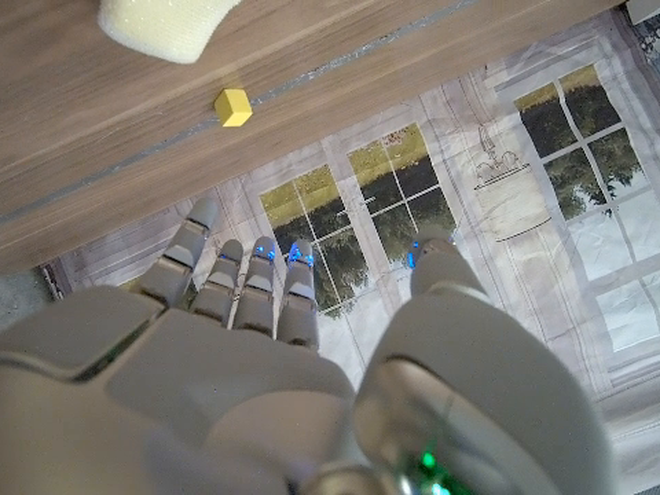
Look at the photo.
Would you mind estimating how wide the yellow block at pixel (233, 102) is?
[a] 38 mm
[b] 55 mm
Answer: [a] 38 mm
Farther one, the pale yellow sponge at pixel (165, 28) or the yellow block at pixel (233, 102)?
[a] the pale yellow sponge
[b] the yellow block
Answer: [b] the yellow block
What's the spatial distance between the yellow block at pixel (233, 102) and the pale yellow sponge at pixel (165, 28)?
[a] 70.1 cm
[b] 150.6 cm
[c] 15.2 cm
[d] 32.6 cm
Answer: [c] 15.2 cm
